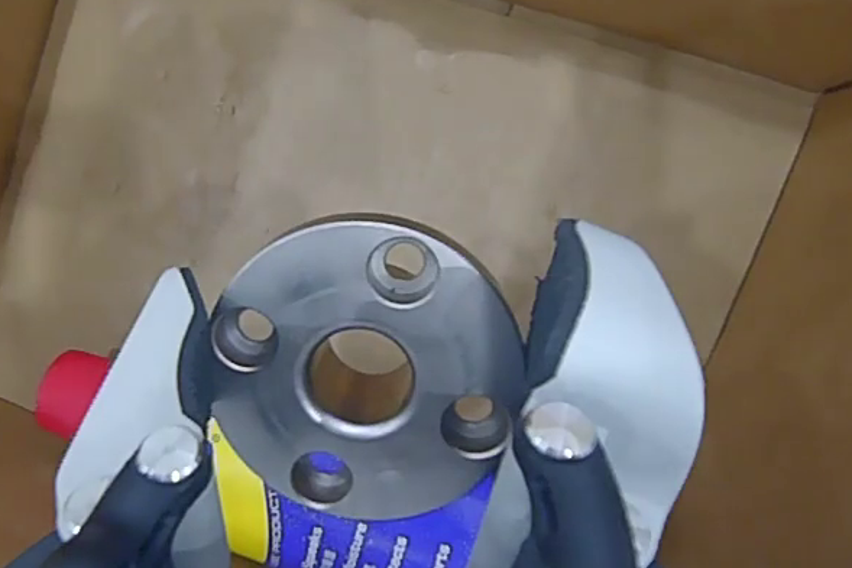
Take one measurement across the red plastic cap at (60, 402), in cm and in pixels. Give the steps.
Real span: about 3.0 cm
Opposite edges: (46, 430), (86, 353)
Span in pixels = sqrt((86 - 46)^2 + (430 - 353)^2) = 87 px
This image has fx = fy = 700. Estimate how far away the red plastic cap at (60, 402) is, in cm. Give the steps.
Depth = focal length * real span / span in pixels = 700 * 3.0 / 87 = 24.1 cm
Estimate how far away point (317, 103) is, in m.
0.261
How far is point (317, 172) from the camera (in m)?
0.264
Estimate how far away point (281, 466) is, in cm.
11.8
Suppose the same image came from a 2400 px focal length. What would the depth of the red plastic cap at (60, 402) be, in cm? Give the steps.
Depth = focal length * real span / span in pixels = 2400 * 3.0 / 87 = 82.8 cm
